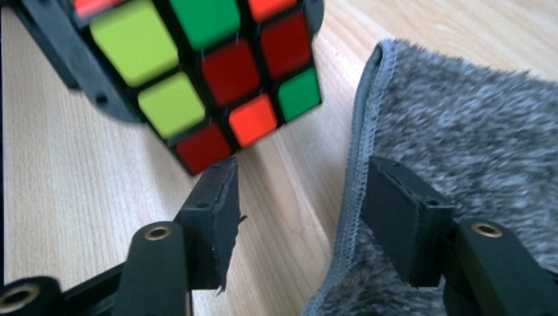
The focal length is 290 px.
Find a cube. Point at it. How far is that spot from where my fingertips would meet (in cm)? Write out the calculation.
Where the fingertips would meet: pixel (301, 174), depth ≈ 11.2 cm
Cube: pixel (217, 73), depth ≈ 8.7 cm
Forward = object depth − fingertip depth = 8.7 − 11.2 = -2.5 cm
Right of the fingertips ≈ -2.7 cm
Down from the fingertips ≈ -3.2 cm
Distance = √(forward² + right² + down²) = √((-2.5)² + (-2.7)² + (-3.2)²) = 4.9 cm
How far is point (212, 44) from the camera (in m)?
0.082
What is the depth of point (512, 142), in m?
0.108
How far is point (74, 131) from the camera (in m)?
0.155
